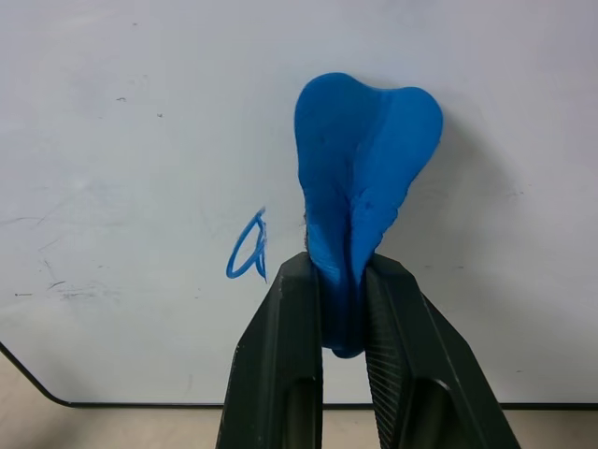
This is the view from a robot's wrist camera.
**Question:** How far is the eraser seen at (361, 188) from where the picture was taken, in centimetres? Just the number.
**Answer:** 9.3

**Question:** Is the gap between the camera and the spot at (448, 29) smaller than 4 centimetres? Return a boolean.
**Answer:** false

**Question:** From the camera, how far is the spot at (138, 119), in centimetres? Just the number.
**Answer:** 10.9

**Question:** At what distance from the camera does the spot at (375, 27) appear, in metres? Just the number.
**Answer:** 0.090

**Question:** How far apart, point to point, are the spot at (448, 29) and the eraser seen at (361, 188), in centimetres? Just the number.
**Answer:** 4.3

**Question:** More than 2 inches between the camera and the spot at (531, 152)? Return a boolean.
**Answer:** true

